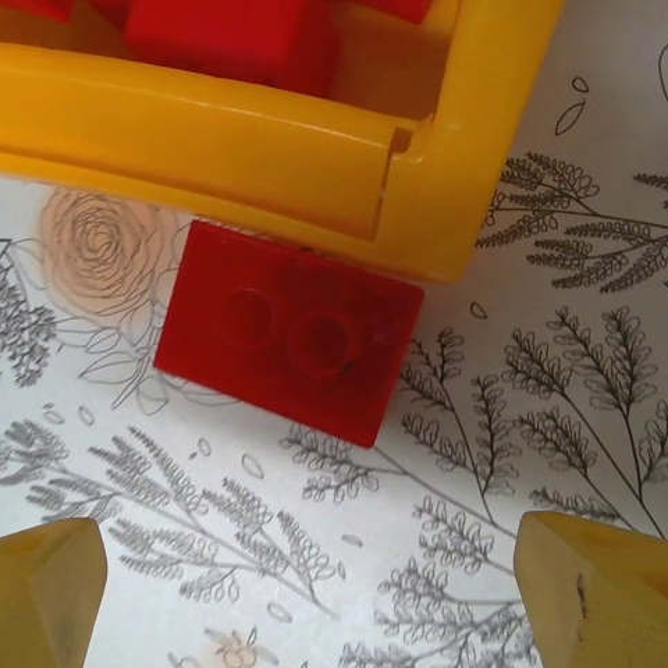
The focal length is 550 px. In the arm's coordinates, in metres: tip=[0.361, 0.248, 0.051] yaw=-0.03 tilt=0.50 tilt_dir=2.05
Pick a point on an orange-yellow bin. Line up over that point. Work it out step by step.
Orange-yellow bin: at (203, 139)
Going straight down, the gripper lands at: (347, 484)
Gap right in the image ≈ -0.014 m
Gap up in the image ≈ 0.068 m
Image right, in the arm's axes = (cos(yaw), sin(yaw)) = (cos(-0.03), sin(-0.03)) = (1.000, -0.030)
Image up, in the arm's axes = (-sin(yaw), cos(yaw)) = (0.030, 1.000)
Move = gap right × image right + gap up × image up = -0.014 × (1.000, -0.030) + 0.068 × (0.030, 1.000) = (-0.012, 0.068) m
New position = tip + move = (0.361, 0.248) + (-0.012, 0.068) = (0.349, 0.316) m
Length of the move = √((-0.012)² + 0.068²) = 0.069 m
Lined up to begin with (within 0.02 m)? 0.069 ≥ 0.02, so no
